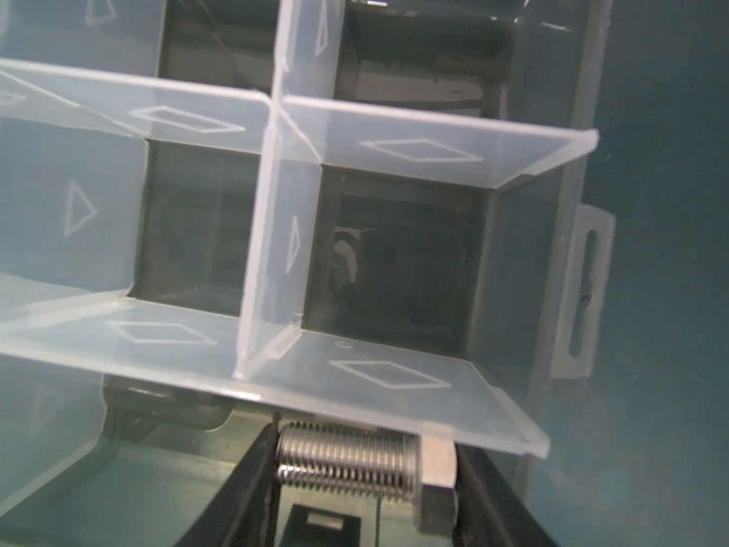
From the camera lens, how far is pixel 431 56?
0.118m

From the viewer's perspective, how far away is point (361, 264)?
0.407 ft

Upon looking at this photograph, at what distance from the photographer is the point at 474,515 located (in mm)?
70

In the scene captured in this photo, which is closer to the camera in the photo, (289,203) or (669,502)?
(289,203)

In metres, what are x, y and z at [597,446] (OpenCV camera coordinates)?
(0.095, 0.066, 0.127)

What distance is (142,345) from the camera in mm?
87

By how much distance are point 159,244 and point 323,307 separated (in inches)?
2.89

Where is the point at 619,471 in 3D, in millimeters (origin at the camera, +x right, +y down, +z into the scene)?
(103, 75, 127)

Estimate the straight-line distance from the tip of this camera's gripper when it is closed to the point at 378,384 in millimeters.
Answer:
22

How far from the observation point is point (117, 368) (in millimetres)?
74

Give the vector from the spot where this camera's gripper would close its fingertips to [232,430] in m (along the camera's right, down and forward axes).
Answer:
(-0.054, 0.014, 0.034)

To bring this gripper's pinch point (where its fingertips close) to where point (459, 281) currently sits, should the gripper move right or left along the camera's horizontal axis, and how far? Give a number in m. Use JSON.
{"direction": "right", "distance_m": 0.040}

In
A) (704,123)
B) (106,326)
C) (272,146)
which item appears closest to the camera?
(272,146)

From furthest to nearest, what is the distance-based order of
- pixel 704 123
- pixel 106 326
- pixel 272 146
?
pixel 704 123 > pixel 106 326 > pixel 272 146

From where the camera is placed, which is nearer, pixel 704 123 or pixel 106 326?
pixel 106 326

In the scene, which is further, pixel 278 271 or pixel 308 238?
pixel 308 238

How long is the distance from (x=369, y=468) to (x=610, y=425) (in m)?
0.112

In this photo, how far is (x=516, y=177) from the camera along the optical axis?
10.3 cm

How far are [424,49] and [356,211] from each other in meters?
0.064

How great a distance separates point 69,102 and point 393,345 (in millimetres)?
128

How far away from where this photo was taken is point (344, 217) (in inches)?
4.85

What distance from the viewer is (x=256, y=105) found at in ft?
0.235

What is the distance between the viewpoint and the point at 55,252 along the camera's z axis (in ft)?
0.307

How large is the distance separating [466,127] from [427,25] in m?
0.073

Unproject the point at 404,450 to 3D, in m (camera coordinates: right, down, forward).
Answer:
(0.010, 0.041, 0.076)

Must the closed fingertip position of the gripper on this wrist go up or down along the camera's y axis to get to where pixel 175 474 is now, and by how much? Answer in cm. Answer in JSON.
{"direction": "down", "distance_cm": 3.4}

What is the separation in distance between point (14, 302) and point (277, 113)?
0.091 m
